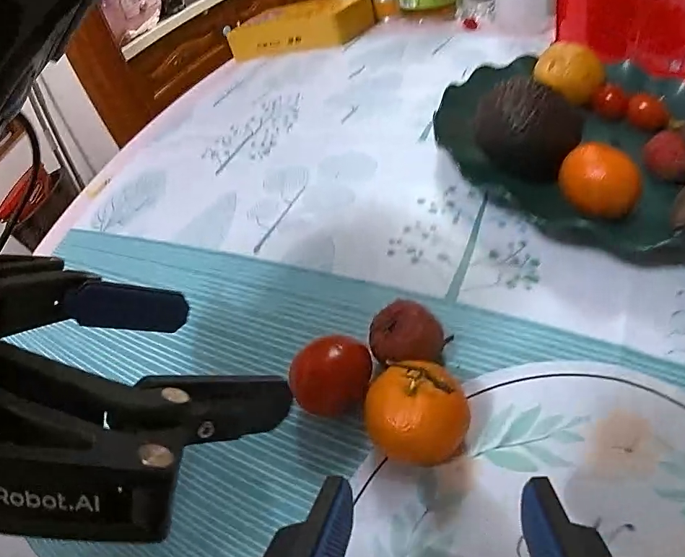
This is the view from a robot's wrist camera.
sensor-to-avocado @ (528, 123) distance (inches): 8.4
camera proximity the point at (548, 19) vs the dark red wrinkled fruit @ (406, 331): dark red wrinkled fruit @ (406, 331)
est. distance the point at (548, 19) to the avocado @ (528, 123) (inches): 13.3
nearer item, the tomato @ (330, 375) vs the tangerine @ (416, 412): tangerine
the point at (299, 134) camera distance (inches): 14.1
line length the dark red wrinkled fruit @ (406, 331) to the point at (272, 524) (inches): 3.9
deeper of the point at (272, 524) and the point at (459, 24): point at (459, 24)
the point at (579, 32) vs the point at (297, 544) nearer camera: point at (297, 544)
